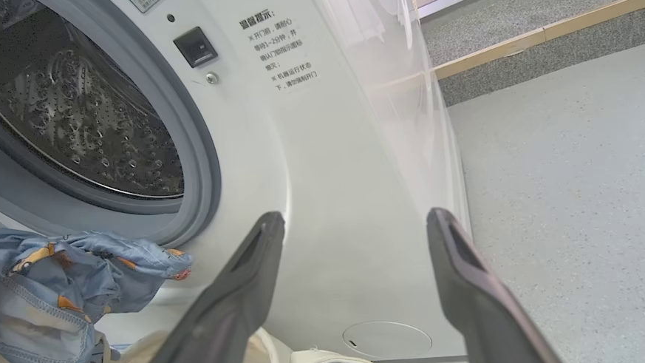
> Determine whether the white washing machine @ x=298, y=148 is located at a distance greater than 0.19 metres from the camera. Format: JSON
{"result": true}
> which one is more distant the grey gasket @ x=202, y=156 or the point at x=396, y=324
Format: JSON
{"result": "point at x=396, y=324"}
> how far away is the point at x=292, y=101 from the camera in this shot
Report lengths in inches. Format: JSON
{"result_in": 9.7}
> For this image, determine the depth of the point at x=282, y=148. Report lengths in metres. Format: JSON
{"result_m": 0.279}
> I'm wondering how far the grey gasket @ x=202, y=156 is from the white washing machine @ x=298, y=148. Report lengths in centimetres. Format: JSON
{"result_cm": 9.7}
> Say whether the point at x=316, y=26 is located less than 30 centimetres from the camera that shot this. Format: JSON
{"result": true}
